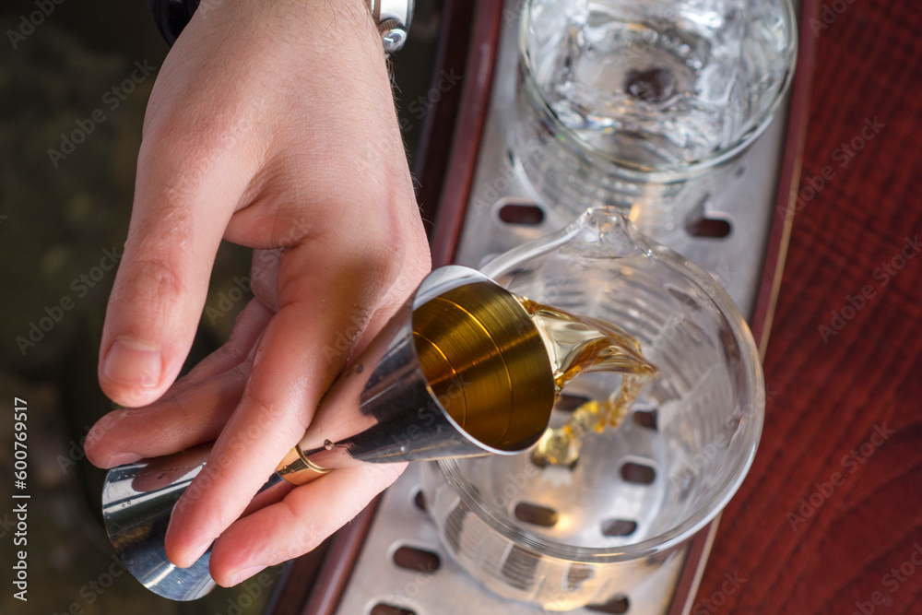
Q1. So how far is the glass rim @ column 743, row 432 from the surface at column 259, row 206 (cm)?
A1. 13.8 cm

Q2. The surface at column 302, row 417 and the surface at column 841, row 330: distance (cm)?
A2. 19.2 cm

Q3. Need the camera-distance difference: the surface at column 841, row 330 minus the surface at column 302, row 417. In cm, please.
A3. 10.3 cm

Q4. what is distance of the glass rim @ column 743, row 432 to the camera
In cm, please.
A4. 29.1 cm

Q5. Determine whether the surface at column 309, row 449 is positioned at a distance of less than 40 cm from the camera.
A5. Yes

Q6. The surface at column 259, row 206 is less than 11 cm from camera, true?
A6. No

